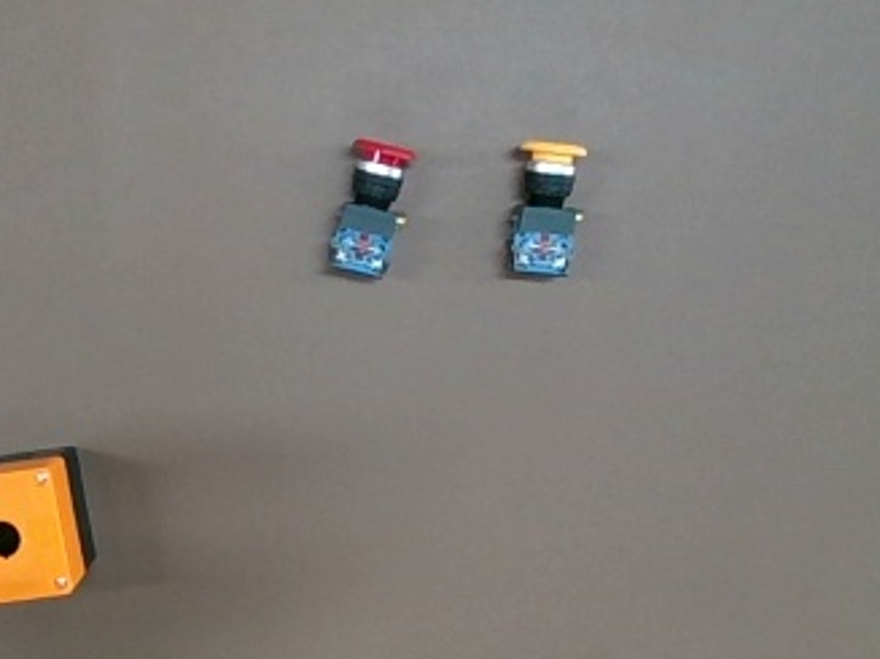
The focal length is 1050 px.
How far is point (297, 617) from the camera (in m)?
0.675
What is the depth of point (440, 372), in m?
0.650
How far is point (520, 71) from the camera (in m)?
0.622
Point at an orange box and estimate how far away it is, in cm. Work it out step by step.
Position in the image: (12, 515)
Edge pixels: (2, 459), (25, 597)
Apparent size = √((25 − 2)² + (597 − 459)²) = 140 px
Real size ≈ 8.2 cm
Depth = focal length × real size / apparent size = 1050 × 8.2 / 140 = 61.5 cm
